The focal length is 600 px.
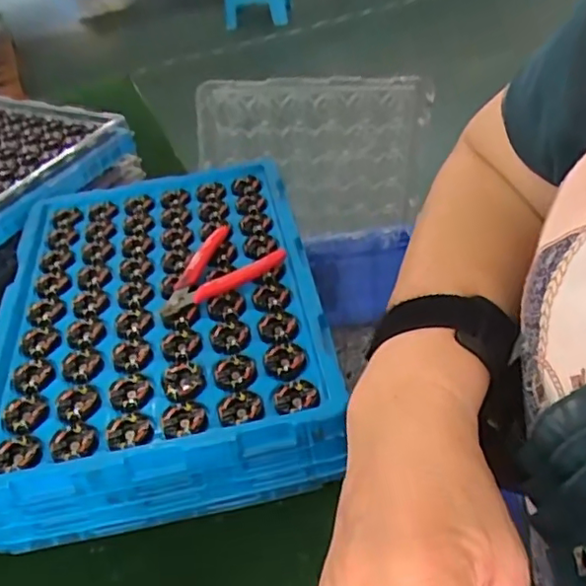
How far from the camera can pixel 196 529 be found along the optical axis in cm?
42.8

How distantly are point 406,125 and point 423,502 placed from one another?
23.29 inches

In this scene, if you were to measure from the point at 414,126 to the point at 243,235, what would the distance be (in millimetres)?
282

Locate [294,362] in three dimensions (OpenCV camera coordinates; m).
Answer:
(0.001, 0.053, 0.452)

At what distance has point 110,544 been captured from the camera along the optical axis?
0.428 m

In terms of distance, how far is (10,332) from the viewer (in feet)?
1.646

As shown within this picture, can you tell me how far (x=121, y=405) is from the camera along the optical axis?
0.440 metres

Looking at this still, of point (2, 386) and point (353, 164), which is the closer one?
point (2, 386)

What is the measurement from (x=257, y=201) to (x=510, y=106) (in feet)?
1.137

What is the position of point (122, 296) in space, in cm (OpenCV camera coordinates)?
(-15.0, 0.3, 52.9)

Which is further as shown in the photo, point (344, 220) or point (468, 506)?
point (344, 220)

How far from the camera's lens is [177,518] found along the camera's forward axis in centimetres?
43.0

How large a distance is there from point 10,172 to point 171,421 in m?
0.428

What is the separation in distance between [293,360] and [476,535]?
266mm

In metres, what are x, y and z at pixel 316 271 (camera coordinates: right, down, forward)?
(0.032, -0.029, 0.828)

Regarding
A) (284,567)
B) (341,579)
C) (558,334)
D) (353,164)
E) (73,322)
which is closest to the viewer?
(341,579)

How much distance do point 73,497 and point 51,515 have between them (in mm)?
23

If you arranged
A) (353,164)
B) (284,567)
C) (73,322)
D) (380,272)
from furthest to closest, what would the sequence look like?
(380,272)
(353,164)
(73,322)
(284,567)

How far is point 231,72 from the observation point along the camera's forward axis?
274.1 centimetres

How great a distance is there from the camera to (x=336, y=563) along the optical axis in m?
0.204

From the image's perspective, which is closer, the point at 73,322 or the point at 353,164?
the point at 73,322

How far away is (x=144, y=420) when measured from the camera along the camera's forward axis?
1.404 feet

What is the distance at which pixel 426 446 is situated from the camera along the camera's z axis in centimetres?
22.0
